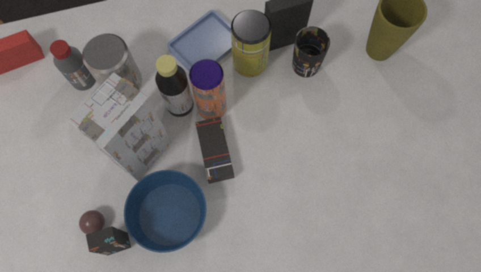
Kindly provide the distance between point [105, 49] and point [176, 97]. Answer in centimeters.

14 centimetres

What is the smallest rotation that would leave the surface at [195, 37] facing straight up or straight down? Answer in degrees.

0°

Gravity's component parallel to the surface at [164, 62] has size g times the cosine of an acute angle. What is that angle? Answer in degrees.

90°

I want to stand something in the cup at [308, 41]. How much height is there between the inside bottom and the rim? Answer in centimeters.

8 centimetres

